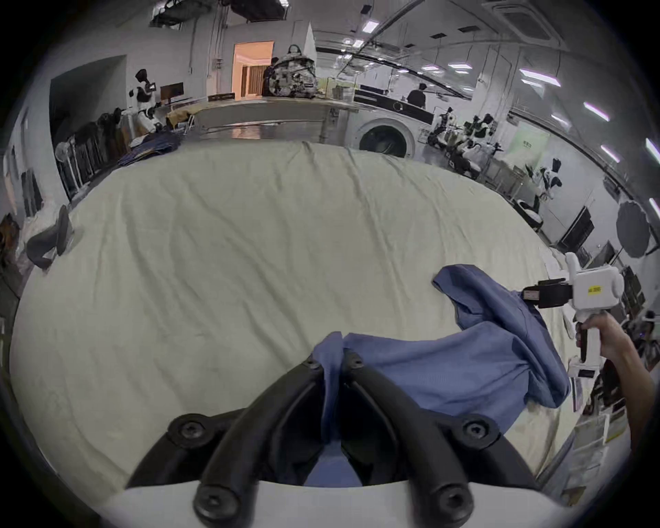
Checking: how far is pixel x=285, y=189 from my camera right now? [metres] Reply in plain English.
Answer:
Its depth is about 0.389 m.
Range to pixel x=369, y=380? [metres] Reply in plain English.
Answer:
0.075 m from the camera.
Depth reading at pixel x=354, y=147? [metres] Reply in plain English.
Answer:
Around 1.191 m.
How far into the scene is pixel x=238, y=248, counting from the camera? [metres] Reply in plain English.
Answer:
Close to 0.262 m.
